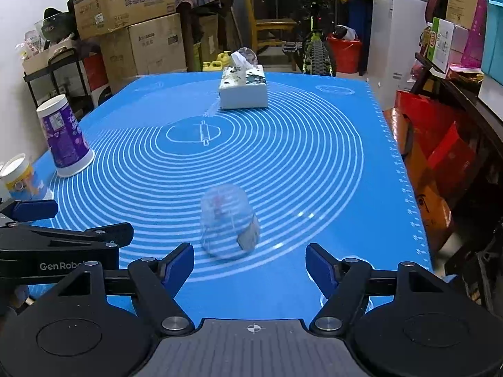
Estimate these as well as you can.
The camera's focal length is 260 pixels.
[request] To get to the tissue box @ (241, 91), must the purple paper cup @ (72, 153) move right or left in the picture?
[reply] right
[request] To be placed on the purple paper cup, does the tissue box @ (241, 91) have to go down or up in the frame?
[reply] down
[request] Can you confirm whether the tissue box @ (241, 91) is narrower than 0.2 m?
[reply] yes
